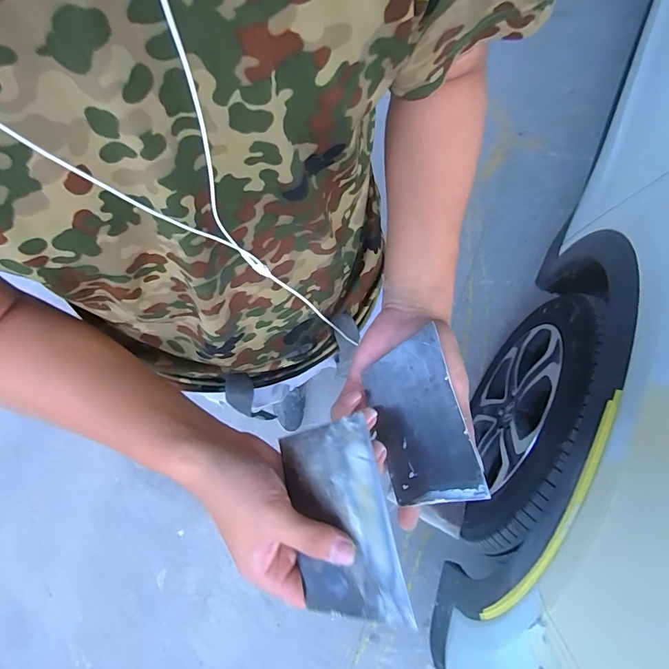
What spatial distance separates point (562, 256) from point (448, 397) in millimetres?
973

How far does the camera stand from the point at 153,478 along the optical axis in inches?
50.63

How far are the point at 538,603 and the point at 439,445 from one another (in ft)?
1.492

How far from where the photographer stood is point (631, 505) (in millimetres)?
520

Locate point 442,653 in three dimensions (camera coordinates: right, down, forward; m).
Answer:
(0.237, 0.702, 0.919)

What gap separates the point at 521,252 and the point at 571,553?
3.736ft

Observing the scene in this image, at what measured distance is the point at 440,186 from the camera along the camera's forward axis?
35.5 cm

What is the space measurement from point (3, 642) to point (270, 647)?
2.454 feet

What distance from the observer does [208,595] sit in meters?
1.194

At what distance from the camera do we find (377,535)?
0.283 meters

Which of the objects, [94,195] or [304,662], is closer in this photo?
[94,195]

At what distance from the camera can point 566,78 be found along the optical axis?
164.4cm

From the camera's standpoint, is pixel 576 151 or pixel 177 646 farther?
pixel 576 151

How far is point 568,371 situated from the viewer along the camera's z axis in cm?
80.8

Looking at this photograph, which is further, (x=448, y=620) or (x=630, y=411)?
(x=448, y=620)

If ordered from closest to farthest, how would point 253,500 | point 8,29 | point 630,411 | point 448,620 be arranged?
1. point 8,29
2. point 253,500
3. point 630,411
4. point 448,620

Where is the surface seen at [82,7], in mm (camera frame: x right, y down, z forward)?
(-87, -113, 144)

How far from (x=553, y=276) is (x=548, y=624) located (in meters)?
0.838

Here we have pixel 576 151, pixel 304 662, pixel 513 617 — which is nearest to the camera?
pixel 513 617

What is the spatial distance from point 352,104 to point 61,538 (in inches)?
58.09

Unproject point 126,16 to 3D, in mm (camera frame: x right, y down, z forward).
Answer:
(-77, -117, 154)

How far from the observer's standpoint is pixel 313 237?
0.312 metres

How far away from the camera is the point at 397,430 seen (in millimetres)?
330
